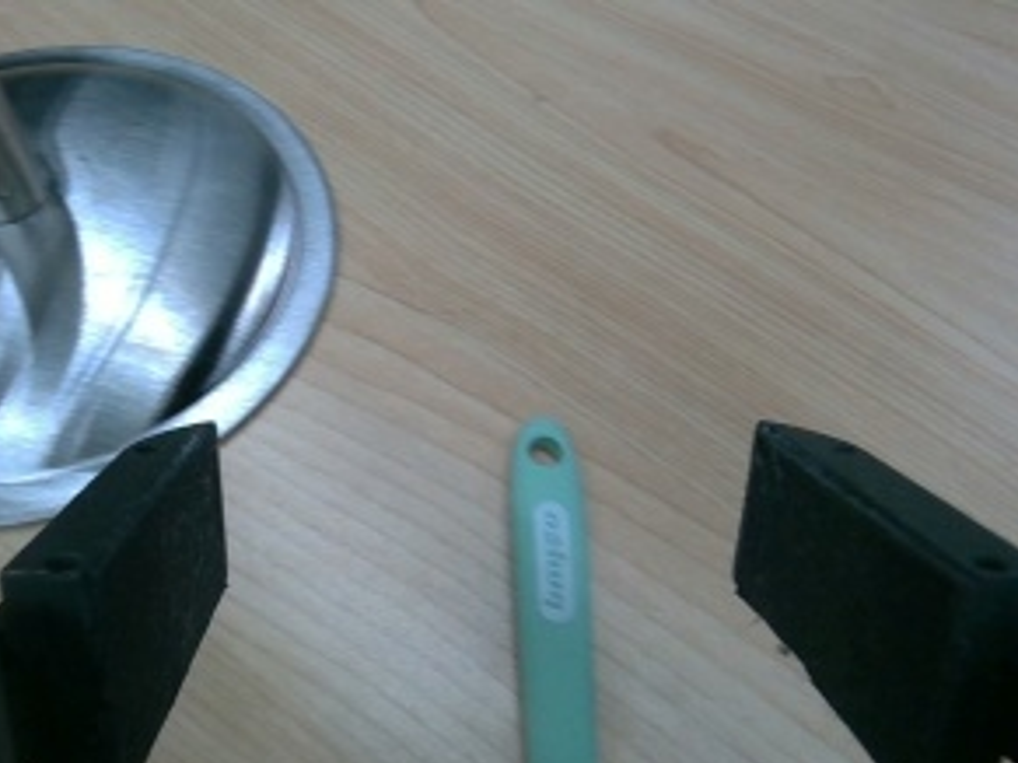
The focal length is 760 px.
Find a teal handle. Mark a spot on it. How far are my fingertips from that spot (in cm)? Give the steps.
Where the fingertips would meet: at (478, 463), depth ≈ 11.2 cm
Teal handle: at (550, 530), depth ≈ 15.4 cm
Forward = object depth - fingertip depth = 15.4 - 11.2 = 4.2 cm
Right of the fingertips ≈ 1.8 cm
Down from the fingertips ≈ 1.6 cm
Distance = sqrt(forward^2 + right^2 + down^2) = sqrt(4.2^2 + 1.8^2 + 1.6^2) = 4.8 cm
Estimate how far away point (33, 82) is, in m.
0.213
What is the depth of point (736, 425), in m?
0.174
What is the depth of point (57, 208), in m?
0.181
